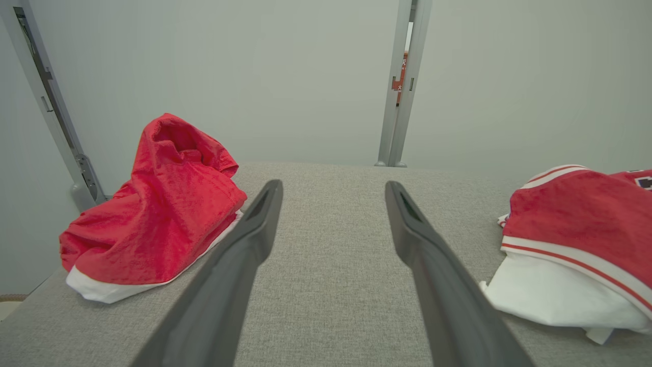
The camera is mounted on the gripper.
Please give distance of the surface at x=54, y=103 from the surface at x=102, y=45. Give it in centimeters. It comes to 25.4 cm.
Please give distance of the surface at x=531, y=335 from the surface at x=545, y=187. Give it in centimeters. It comes to 14.5 cm.
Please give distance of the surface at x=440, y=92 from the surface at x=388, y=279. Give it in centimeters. It comes to 62.6 cm.
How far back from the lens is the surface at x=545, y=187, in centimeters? Close to 25.2 cm.
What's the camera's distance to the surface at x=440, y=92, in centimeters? The surface at x=440, y=92 sits about 69.8 cm away.
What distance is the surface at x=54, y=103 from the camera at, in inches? 27.5 in, roughly.
